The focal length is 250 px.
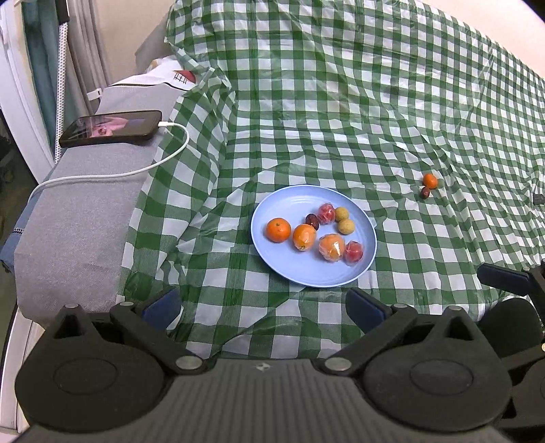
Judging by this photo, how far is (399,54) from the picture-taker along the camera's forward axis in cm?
52.8

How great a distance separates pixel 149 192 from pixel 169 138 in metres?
0.10

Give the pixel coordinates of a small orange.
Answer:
[430, 181]

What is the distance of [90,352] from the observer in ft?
0.17

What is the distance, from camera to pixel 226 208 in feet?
1.40

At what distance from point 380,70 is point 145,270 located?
74.7cm

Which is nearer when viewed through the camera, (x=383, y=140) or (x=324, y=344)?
(x=324, y=344)

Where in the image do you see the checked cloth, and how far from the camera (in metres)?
[341,102], 0.606 metres

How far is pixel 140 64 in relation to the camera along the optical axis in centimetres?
58.7

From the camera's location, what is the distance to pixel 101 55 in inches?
25.32

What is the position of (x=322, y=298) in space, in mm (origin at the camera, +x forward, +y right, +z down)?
(335, 80, 99)

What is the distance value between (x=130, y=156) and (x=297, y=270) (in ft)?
0.92

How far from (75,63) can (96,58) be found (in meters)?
0.14

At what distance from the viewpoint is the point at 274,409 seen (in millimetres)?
44

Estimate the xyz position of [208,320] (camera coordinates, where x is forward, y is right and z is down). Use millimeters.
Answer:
(297, -70, 117)

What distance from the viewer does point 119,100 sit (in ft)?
1.22

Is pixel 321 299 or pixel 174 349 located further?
pixel 321 299

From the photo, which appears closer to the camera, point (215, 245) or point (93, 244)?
point (93, 244)

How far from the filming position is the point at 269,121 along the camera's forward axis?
2.043ft
